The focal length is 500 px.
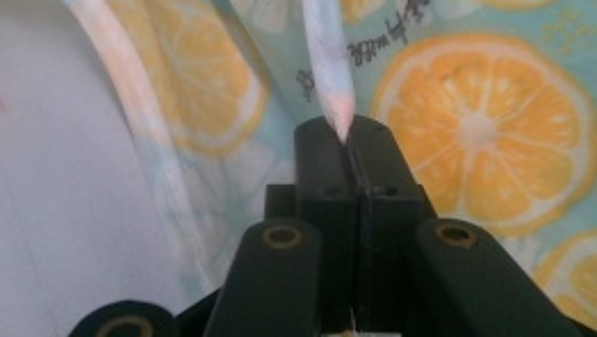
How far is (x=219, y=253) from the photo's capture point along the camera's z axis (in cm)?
12.1

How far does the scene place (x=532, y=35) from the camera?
12.2 centimetres

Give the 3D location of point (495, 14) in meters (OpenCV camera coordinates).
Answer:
(0.051, -0.040, 0.125)

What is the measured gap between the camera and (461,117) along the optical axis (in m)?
0.118

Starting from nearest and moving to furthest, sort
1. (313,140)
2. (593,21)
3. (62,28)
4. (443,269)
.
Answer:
(443,269) < (313,140) < (593,21) < (62,28)

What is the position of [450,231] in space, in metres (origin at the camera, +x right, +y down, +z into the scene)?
(0.023, 0.009, 0.076)

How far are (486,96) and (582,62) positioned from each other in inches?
1.01

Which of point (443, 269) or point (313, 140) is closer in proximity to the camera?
point (443, 269)

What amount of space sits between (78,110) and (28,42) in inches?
1.19

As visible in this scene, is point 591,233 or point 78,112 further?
point 78,112

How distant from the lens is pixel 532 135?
0.379ft

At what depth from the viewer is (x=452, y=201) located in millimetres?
114

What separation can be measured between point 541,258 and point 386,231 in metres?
0.050

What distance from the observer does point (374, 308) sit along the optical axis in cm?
8.2

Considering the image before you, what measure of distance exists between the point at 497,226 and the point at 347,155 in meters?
0.043

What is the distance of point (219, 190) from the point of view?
127 millimetres

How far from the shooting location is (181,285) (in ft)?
0.389

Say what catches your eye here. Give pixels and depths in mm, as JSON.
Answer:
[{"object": "bag", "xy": [484, 105], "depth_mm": 118}]
